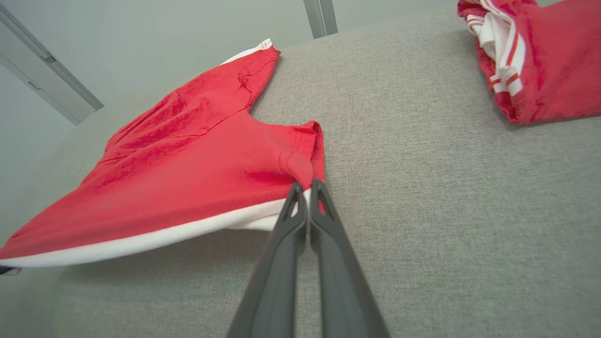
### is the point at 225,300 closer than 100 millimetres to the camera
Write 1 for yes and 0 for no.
0

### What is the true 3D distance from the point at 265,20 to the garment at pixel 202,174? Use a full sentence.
A straight line from the point at 265,20 to the garment at pixel 202,174 would be 632 millimetres long.

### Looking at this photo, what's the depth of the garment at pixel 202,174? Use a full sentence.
From the viewpoint of this photo, the garment at pixel 202,174 is 202 millimetres away.

